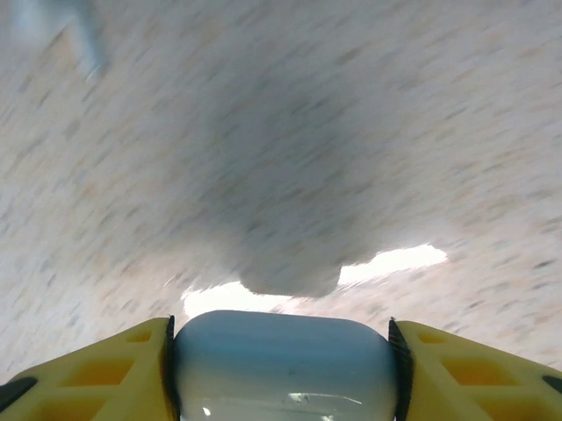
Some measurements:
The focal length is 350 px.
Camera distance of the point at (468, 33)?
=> 115 millimetres
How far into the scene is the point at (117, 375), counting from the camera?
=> 68 millimetres
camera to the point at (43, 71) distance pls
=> 124 millimetres
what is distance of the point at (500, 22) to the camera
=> 114 millimetres
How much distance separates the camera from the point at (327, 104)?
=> 123 millimetres
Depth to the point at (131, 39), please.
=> 120 millimetres
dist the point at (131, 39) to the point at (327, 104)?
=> 73 millimetres
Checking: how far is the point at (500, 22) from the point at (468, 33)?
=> 11 millimetres
